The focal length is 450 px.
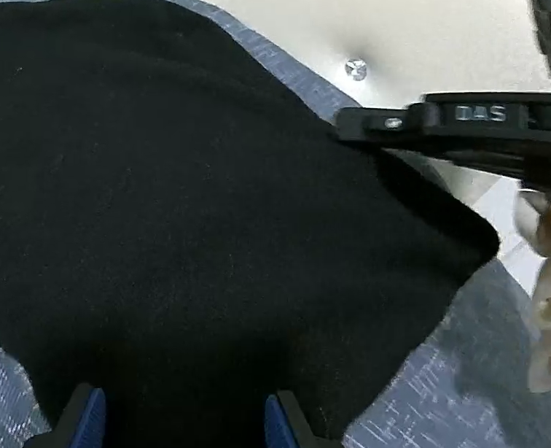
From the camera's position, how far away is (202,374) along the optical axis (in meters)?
0.135

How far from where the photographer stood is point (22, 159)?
15.8cm

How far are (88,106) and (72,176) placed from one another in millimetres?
42

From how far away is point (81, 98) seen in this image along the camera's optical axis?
0.601ft

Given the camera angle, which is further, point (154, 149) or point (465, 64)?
point (465, 64)

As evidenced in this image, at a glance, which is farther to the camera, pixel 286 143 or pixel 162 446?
pixel 286 143

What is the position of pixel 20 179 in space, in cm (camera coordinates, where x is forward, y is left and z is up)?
(15.3, 9.8, 2.0)

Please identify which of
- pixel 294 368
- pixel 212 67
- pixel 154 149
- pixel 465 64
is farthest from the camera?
pixel 465 64

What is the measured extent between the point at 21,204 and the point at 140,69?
0.094 meters

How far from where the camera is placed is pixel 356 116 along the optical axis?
0.223m

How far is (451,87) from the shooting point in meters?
0.316

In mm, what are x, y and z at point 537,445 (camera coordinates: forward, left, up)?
(219, -171, -126)

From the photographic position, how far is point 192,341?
0.137m

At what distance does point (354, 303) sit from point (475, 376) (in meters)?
0.114

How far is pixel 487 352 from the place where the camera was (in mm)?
242

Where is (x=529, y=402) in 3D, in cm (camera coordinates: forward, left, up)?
(23.7, -16.9, -10.4)

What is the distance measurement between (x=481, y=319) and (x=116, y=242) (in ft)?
0.730

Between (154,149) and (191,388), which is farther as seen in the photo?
(154,149)

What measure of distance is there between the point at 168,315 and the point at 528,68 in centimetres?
30.4

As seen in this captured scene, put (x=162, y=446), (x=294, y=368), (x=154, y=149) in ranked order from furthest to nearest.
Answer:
(x=154, y=149) → (x=294, y=368) → (x=162, y=446)

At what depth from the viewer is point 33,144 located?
163 millimetres

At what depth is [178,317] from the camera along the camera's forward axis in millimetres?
140
